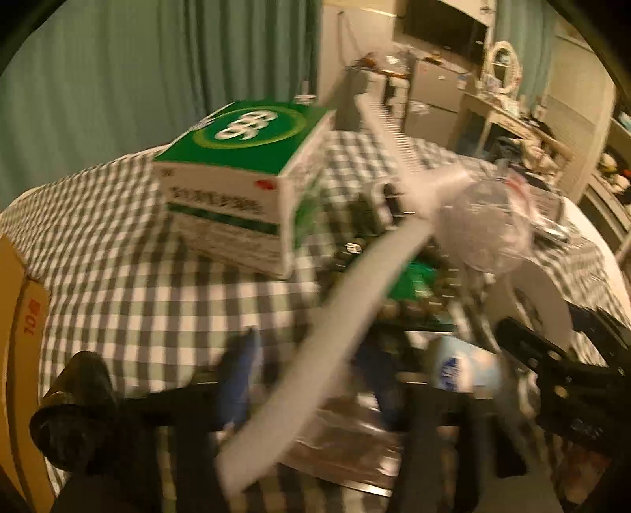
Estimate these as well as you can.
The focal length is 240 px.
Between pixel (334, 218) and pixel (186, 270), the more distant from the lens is pixel (334, 218).
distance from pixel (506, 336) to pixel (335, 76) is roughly 178.8 centimeters
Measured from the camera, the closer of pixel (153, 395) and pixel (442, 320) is pixel (153, 395).
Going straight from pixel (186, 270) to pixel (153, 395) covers 9.2 centimeters.
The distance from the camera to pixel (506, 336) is 9.8 centimeters.
